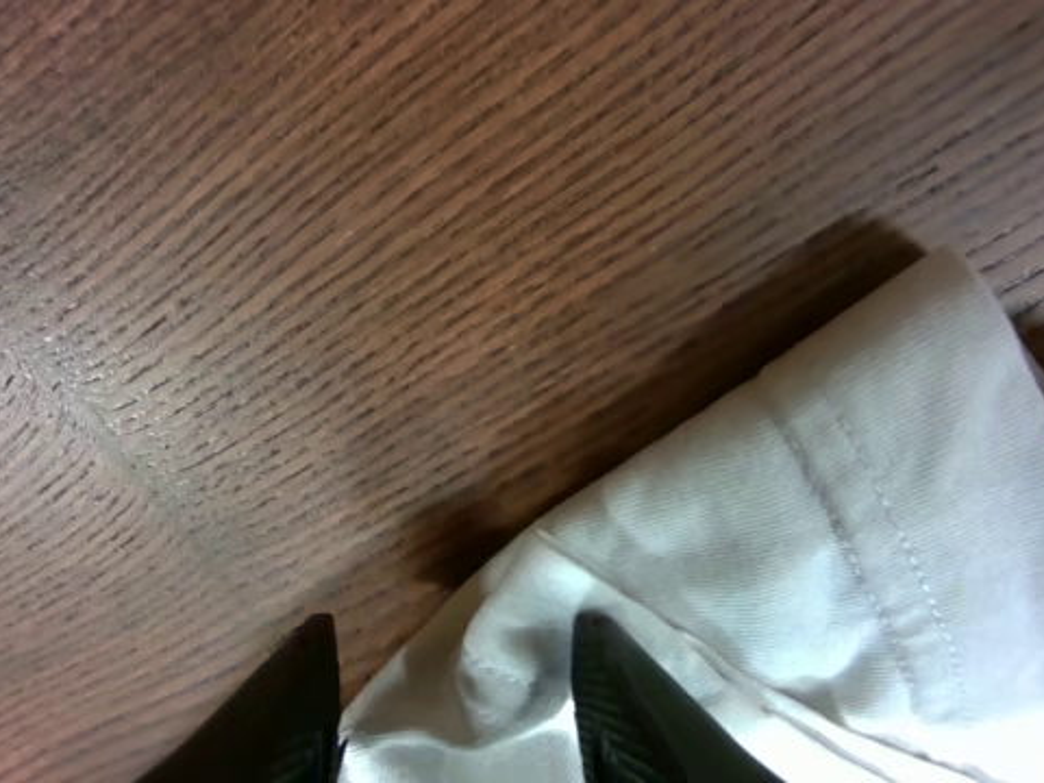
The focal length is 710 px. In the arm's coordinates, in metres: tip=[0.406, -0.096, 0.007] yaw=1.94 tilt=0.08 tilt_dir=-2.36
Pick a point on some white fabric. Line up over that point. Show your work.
White fabric: pixel (849, 555)
Going straight down, the gripper lands at: (471, 632)
Error right in the image: about 0.046 m
Error up in the image: about 0.017 m
Image right, in the arm's axes = (cos(yaw), sin(yaw)) = (cos(1.94), sin(1.94)) = (-0.361, 0.933)
Image up, in the arm's axes = (-sin(yaw), cos(yaw)) = (-0.933, -0.361)
Move = error right * image right + error up * image up = 0.046 * (-0.361, 0.933) + 0.017 * (-0.933, -0.361) = (-0.032, 0.037) m
New position = tip + move = (0.406, -0.096) + (-0.032, 0.037) = (0.374, -0.059) m
Distance to move = sqrt((-0.032)^2 + 0.037^2) = 0.049 m
Already lined up (within 0.02 m)? 0.049 >= 0.02, so no
